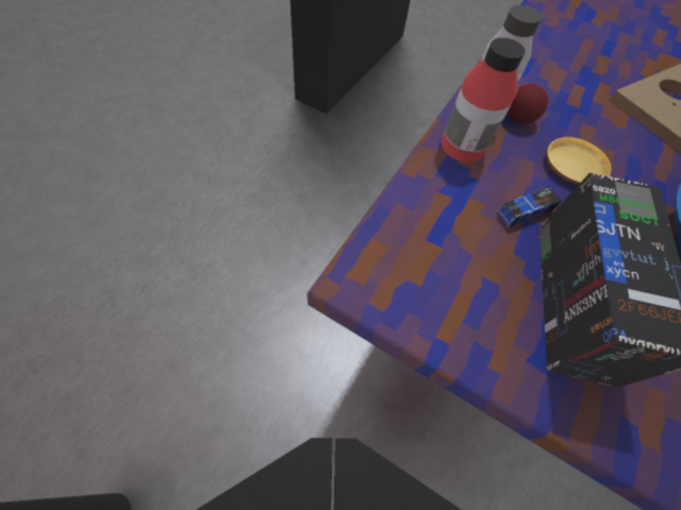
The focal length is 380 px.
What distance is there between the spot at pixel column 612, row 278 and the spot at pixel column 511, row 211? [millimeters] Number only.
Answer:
120
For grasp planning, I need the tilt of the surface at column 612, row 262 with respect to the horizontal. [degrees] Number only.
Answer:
0
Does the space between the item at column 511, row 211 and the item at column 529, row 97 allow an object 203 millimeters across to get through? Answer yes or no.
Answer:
no
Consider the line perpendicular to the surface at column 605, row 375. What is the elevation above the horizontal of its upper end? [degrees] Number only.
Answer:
0
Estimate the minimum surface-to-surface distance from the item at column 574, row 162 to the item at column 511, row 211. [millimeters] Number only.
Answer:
33
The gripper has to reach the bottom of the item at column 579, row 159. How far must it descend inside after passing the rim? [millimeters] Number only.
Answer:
9
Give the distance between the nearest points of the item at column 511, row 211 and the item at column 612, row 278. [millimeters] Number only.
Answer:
11
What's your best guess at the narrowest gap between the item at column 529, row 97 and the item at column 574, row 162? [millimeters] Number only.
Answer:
32
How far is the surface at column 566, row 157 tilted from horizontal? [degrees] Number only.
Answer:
0
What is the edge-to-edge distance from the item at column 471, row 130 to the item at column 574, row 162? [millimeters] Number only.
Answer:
63
